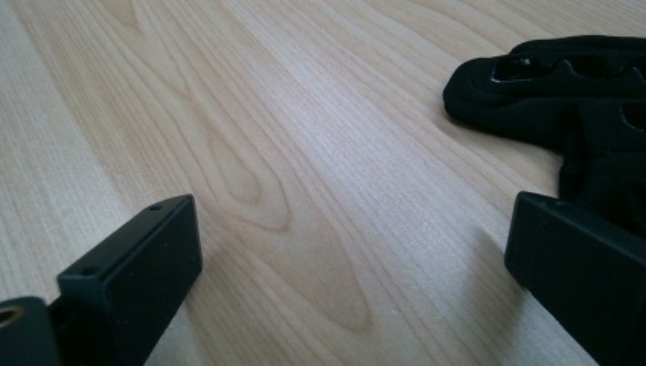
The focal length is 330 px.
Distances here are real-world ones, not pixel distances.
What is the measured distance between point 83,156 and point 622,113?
17.4 centimetres

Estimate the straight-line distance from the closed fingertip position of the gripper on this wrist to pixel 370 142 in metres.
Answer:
0.023

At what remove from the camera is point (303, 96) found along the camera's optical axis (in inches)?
4.97

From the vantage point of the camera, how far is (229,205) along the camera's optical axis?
10.5cm

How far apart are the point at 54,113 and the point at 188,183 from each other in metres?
0.063

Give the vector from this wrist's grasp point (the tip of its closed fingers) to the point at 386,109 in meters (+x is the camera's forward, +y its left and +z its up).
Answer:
(0.011, -0.015, 0.034)

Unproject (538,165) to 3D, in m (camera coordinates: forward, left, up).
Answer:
(0.112, -0.074, 0.006)

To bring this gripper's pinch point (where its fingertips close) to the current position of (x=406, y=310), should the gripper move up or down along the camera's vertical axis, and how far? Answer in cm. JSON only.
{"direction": "down", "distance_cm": 2.8}

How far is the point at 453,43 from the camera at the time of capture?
140 mm

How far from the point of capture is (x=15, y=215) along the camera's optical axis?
104mm

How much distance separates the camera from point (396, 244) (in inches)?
3.91

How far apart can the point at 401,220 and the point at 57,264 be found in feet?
0.339

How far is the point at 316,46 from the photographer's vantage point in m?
0.139

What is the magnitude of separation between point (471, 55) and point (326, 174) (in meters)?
0.083

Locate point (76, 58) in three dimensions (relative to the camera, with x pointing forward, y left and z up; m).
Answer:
(0.136, 0.102, 0.051)

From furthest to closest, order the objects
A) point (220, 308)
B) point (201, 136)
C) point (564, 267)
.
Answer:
point (201, 136)
point (220, 308)
point (564, 267)

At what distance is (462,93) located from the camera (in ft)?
0.372

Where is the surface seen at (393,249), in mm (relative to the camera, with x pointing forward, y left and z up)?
(99, -21, -20)

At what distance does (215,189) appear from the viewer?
4.25 inches

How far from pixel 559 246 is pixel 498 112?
0.056 m

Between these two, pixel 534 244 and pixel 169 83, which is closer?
pixel 534 244

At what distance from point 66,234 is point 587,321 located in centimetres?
13.5

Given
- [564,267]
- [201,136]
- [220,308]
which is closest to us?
[564,267]

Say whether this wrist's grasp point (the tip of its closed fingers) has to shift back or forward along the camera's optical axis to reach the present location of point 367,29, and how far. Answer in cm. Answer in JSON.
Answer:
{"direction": "forward", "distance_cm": 3.2}

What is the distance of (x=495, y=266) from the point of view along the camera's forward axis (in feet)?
0.316

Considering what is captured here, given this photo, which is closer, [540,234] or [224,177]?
[540,234]

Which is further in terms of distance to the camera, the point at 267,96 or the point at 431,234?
the point at 267,96
